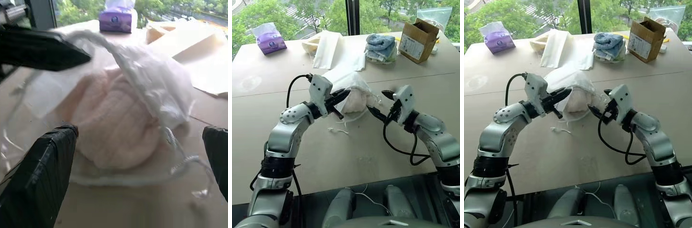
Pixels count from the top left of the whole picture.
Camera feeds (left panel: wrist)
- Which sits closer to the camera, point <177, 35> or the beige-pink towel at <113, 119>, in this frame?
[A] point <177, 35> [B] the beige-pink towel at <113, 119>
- B
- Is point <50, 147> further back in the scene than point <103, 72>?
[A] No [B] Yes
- A
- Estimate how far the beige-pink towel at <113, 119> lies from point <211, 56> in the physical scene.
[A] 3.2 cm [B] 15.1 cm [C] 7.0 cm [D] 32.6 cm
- D
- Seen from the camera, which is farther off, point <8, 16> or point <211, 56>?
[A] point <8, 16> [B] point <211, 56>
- B
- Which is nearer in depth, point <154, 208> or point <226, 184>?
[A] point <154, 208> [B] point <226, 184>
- B
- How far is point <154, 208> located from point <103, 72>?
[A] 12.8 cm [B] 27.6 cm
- A
